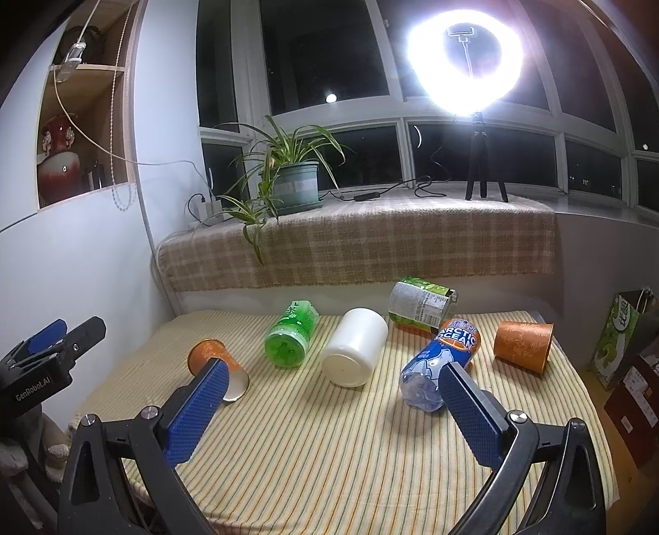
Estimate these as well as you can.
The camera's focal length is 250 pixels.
* **required jaw opening for the green tea bottle:** 6cm
* **the green tea bottle at (290, 334) distance from the green-labelled container at (422, 305):** 20cm
* **3D distance between the white jar at (355, 348) and the striped cloth at (330, 453):** 13cm
